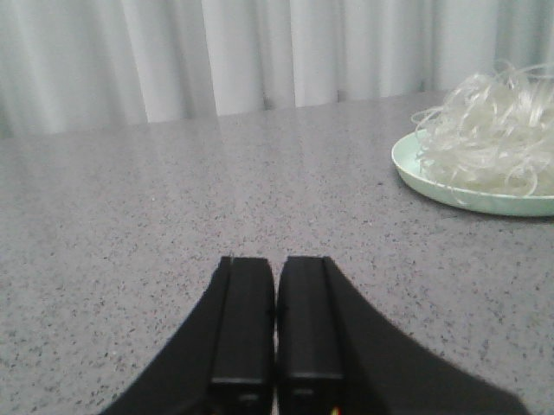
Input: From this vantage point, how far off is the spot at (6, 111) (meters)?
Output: Somewhere near 0.698 meters.
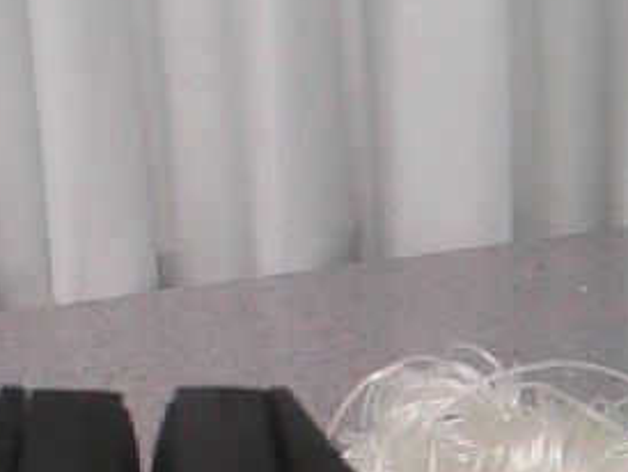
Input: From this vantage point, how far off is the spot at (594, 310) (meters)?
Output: Somewhere near 0.681 meters.
